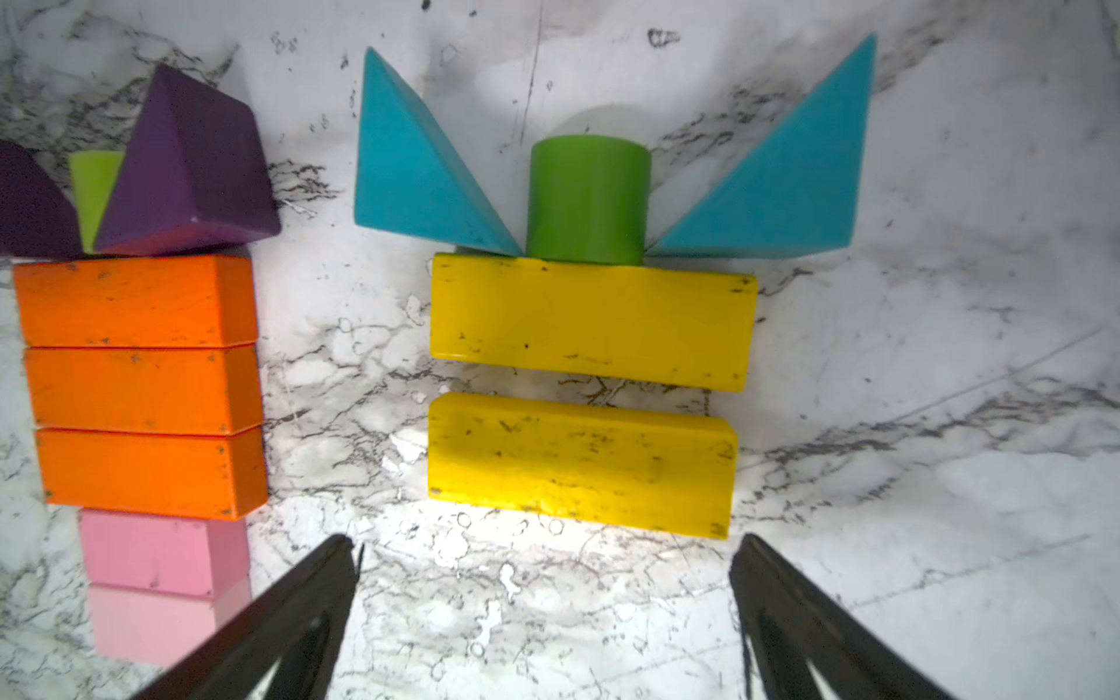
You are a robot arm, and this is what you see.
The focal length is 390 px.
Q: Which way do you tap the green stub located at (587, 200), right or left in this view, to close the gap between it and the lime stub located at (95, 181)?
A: left
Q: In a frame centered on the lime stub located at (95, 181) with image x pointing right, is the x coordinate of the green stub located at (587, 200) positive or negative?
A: positive
